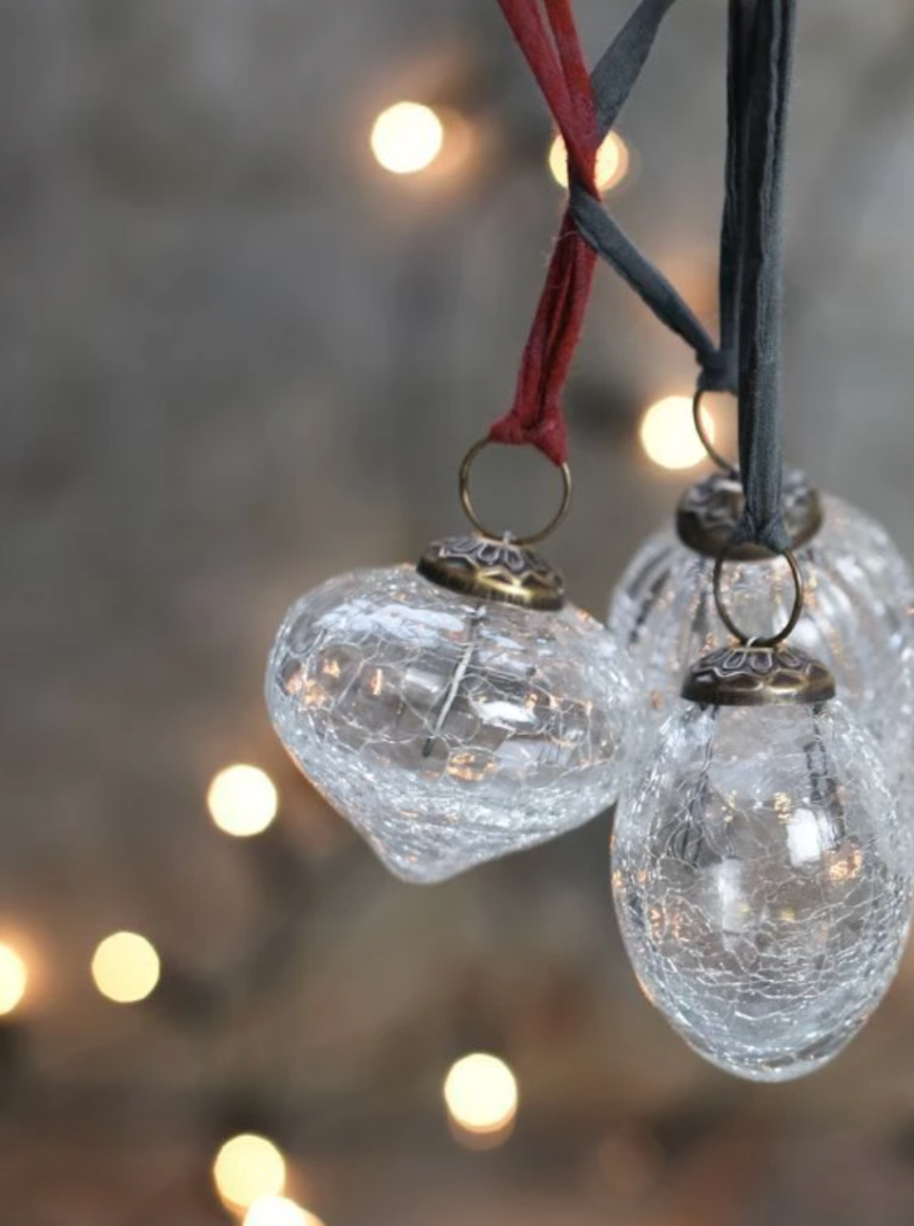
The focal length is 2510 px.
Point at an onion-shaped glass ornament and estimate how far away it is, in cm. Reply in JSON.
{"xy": [454, 706], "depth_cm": 38.0}
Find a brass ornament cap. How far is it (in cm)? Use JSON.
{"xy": [758, 678], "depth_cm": 36.3}
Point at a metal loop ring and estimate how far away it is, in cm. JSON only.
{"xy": [501, 535], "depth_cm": 43.5}
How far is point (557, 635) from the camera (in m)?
0.393
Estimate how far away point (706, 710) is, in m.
0.368
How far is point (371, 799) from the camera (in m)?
0.390
